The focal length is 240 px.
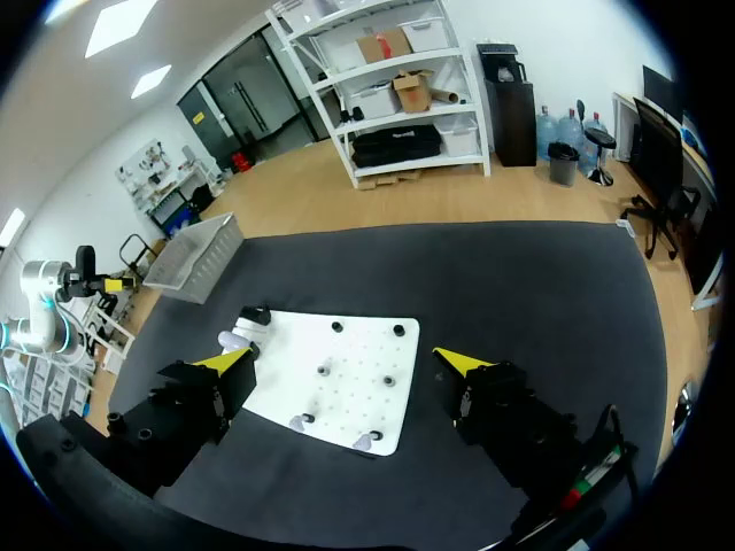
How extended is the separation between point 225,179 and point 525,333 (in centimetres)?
532.6

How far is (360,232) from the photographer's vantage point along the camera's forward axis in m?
0.43

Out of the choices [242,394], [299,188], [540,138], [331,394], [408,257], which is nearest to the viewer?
[242,394]

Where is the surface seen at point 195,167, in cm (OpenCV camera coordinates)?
(-298.7, -194.0, 366.3)

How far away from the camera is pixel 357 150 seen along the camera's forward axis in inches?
74.85

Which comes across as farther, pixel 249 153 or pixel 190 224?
pixel 249 153

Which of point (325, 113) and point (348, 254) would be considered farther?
point (325, 113)

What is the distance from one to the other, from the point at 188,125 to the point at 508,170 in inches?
206.66

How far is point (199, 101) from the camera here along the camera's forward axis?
3018 millimetres

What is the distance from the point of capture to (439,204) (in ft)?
5.10

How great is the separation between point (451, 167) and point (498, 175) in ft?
1.38

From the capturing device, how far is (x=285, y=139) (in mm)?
3727

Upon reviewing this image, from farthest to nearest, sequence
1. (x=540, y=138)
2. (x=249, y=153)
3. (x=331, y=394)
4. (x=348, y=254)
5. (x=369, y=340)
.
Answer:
(x=249, y=153)
(x=540, y=138)
(x=348, y=254)
(x=369, y=340)
(x=331, y=394)

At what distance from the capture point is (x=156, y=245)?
2817 mm

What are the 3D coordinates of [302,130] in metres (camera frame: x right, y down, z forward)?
(-0.825, -2.307, 3.543)

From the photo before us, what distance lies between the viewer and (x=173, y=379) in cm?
5.8

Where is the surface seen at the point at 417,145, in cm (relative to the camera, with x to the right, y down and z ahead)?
(51.2, -96.6, 168.8)

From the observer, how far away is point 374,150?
1.84 metres

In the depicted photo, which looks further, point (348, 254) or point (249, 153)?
point (249, 153)

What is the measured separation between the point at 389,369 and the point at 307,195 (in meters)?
2.31

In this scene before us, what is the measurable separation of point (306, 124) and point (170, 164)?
2.57 meters

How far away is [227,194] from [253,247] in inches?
150.93

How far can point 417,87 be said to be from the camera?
1.19 meters
